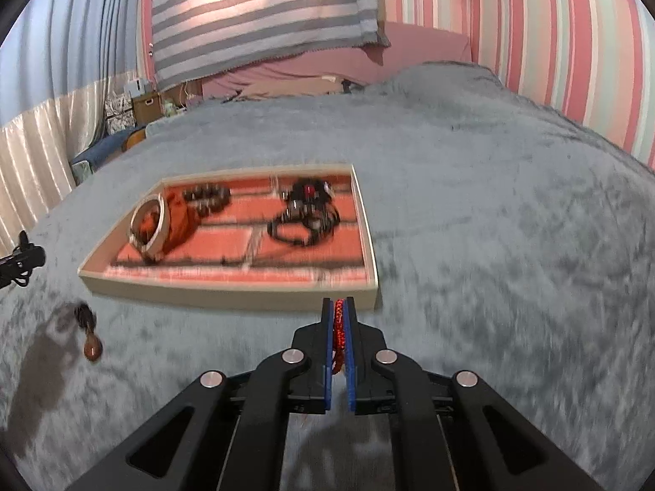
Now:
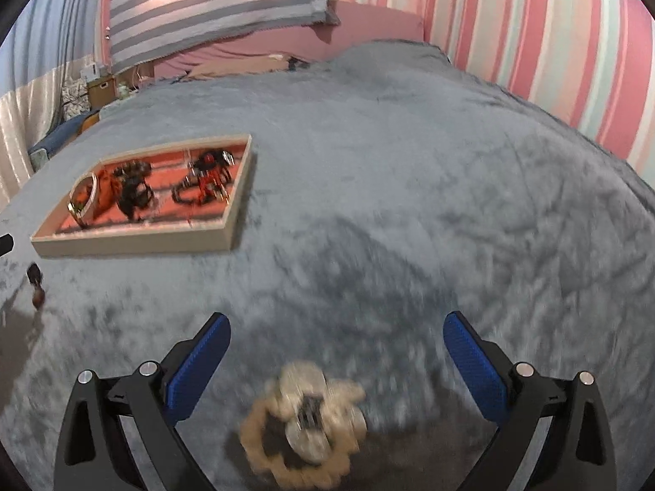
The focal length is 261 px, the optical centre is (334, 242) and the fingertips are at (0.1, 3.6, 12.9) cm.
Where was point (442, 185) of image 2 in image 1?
[552, 229]
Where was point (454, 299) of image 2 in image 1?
[581, 347]
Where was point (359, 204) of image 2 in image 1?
[490, 252]
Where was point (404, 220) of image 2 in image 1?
[531, 269]
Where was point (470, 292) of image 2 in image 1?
[591, 339]
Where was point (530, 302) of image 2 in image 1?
[631, 342]
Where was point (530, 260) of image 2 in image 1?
[629, 302]
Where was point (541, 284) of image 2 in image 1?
[637, 325]
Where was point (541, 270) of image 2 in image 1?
[637, 312]
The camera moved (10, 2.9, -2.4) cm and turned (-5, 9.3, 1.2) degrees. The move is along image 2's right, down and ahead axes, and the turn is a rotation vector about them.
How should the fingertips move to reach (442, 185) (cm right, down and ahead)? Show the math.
Match in image 1: (552, 229)
Lens distortion: too large to triangulate
Estimated depth: about 31.6 cm
Right of the camera: about 14.1 cm
Down from the camera: about -7.4 cm
From the fingertips = (right, down, depth) - fingertips = (14.1, -7.4, 31.6) - (0.1, 3.6, 12.9) = (14.0, -11.0, 18.7) cm
If I closed now, would that point be between the fingertips? no
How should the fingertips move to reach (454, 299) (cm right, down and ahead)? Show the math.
Match in image 1: (581, 347)
Lens distortion: too large to triangulate
Estimated depth: about 21.0 cm
Right of the camera: about 10.6 cm
Down from the camera: about 5.1 cm
From the fingertips = (right, down, depth) - fingertips = (10.6, 5.1, 21.0) - (0.1, 3.6, 12.9) = (10.5, 1.5, 8.1) cm
If I closed now, would that point be between the fingertips? no
